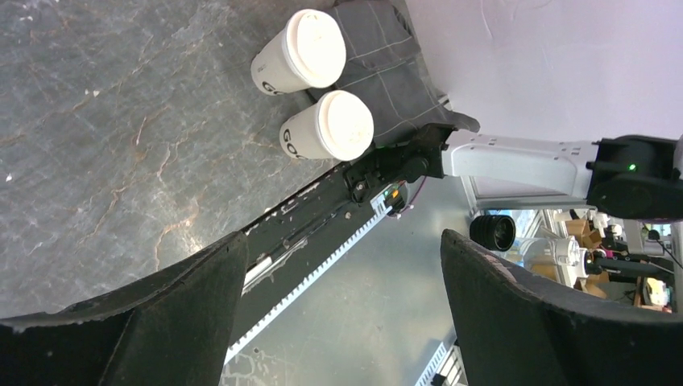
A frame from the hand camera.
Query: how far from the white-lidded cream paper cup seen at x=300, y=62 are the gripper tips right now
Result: 30.7 cm
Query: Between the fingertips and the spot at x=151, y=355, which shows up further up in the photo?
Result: the fingertips
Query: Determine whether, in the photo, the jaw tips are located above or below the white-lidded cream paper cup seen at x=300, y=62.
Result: below
